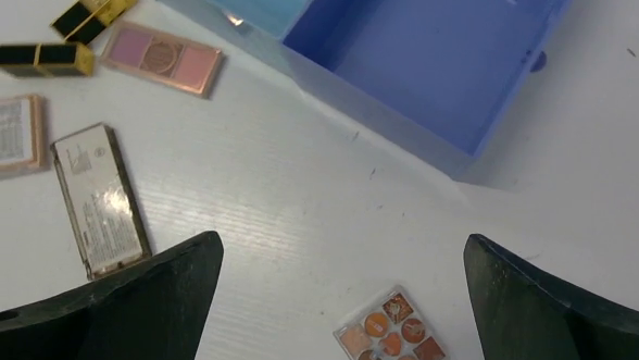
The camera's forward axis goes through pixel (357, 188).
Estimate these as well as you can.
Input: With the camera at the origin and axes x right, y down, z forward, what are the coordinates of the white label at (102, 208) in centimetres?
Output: (-21.5, 1.7, 35.8)
